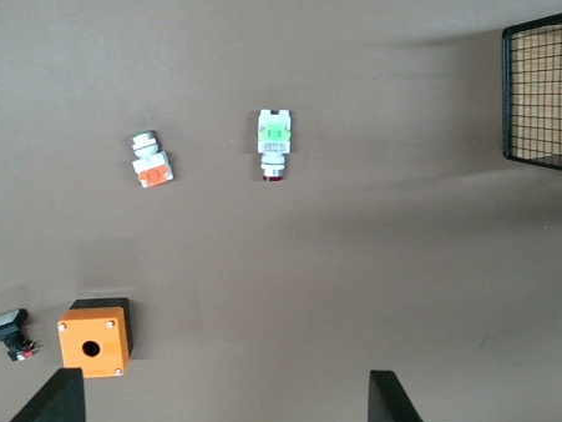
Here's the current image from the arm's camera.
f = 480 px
Relative to the camera, the point at [363, 388] sits at a depth of 686 mm.
The depth at the point at [431, 224] is 641 mm.
The distance from the camera to the point at [150, 315] is 632 mm.
